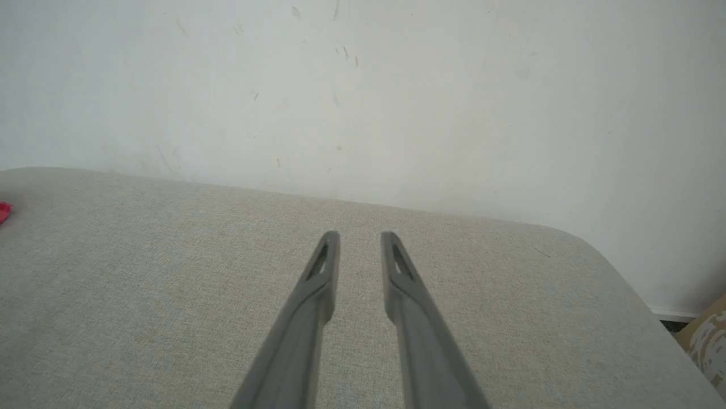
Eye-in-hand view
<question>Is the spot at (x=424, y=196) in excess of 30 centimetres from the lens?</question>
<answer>yes</answer>
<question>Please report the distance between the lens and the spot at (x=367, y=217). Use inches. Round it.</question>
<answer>16 inches</answer>
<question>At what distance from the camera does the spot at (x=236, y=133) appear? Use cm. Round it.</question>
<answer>55 centimetres</answer>
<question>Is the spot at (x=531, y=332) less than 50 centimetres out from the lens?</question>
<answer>yes</answer>
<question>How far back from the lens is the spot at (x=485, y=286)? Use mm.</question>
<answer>309 millimetres</answer>
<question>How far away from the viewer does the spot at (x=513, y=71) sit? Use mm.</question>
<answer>426 millimetres</answer>
